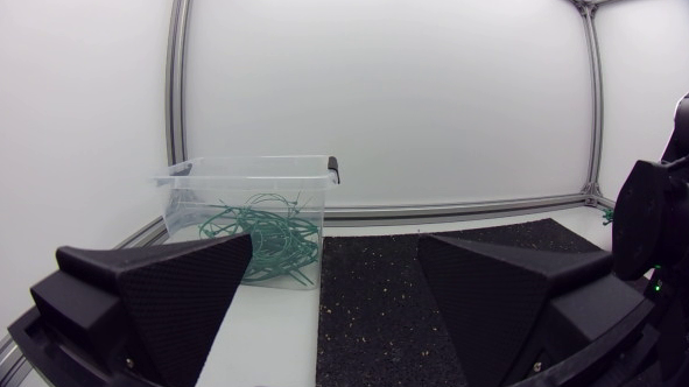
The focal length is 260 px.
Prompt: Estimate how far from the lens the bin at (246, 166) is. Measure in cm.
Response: ~47.0 cm

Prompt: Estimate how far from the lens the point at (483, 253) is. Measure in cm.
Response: ~6.4 cm

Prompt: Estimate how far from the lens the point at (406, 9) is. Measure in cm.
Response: ~51.4 cm

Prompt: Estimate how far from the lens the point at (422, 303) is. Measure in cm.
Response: ~32.2 cm

